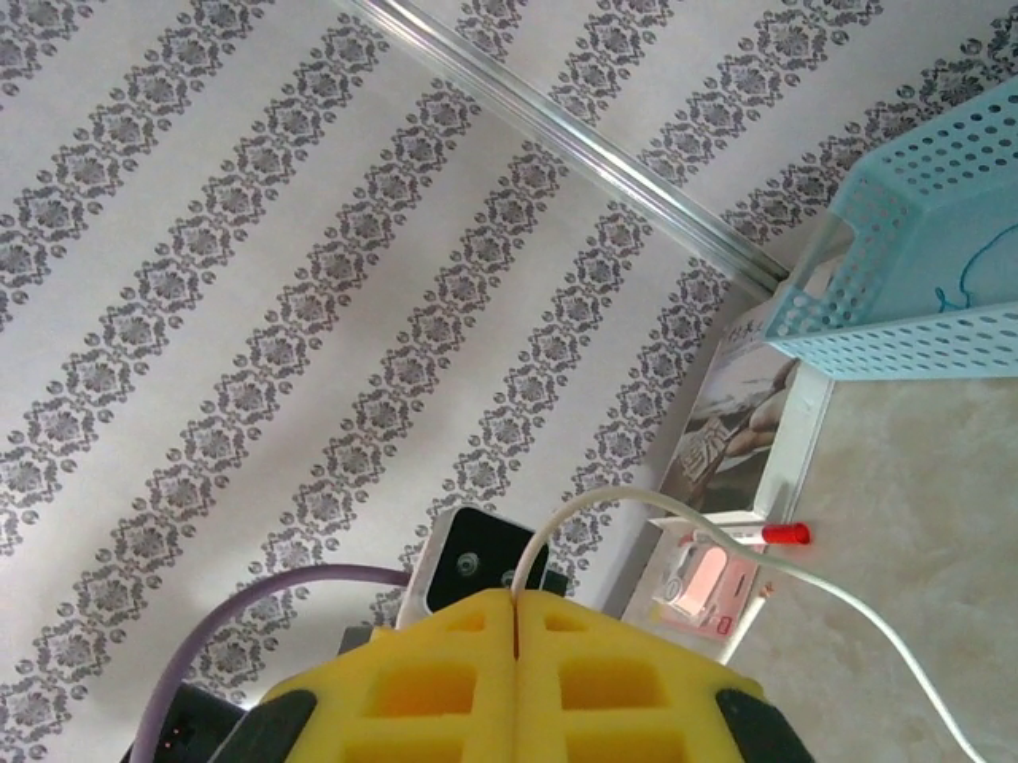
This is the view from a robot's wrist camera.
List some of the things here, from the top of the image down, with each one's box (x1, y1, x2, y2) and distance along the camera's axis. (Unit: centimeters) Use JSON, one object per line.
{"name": "light blue plastic basket", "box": [765, 78, 1018, 380], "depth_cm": 52.6}
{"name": "white and black device", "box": [396, 505, 561, 628], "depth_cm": 22.7}
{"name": "red capped marker", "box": [721, 523, 811, 545], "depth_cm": 49.0}

